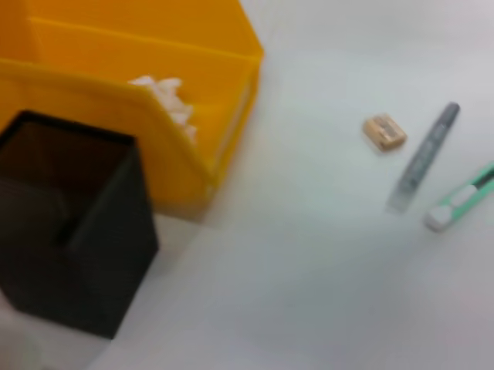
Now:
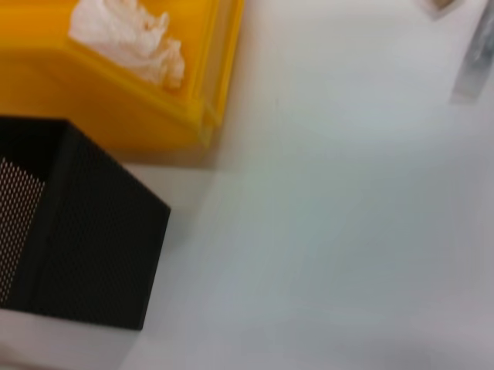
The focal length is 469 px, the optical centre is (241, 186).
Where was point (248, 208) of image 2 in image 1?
[225, 257]
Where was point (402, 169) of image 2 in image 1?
[347, 250]
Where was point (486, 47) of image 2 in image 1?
[414, 179]
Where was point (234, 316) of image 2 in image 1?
[199, 339]
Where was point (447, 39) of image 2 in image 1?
[386, 170]
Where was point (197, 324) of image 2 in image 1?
[166, 341]
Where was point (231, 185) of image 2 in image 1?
[213, 238]
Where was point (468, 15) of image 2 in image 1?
[403, 158]
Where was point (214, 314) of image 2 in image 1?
[182, 336]
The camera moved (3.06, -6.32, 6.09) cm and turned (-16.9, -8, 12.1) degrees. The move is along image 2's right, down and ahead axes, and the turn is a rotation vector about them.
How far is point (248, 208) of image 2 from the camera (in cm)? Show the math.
Same point in image 1: (225, 257)
Lens distortion: small
With the camera's turn undone = (225, 257) rotated by (16.9, 8, -12.1) degrees = (291, 113)
Disparity in y = 113 − 208 = -95 px
Pixels from centre = 113 − 186 = -73 px
Depth = (focal length × move down − pixels from centre × move ahead) / disparity = (469 × (-6.32) − (-73) × 6.09) / (-95) = (-2964.08 − (-444.57)) / (-95) = -2519.51 / (-95) = 26.5 cm
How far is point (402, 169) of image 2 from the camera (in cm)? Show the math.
Same point in image 1: (347, 250)
Lens distortion: small
With the camera's turn undone = (347, 250) rotated by (16.9, 8, -12.1) degrees = (417, 79)
Disparity in y = 79 − 169 = -90 px
Pixels from centre = 79 − 186 = -107 px
Depth = (focal length × move down − pixels from centre × move ahead) / disparity = (469 × (-6.32) − (-107) × 6.09) / (-90) = (-2964.08 − (-651.63)) / (-90) = -2312.45 / (-90) = 25.7 cm
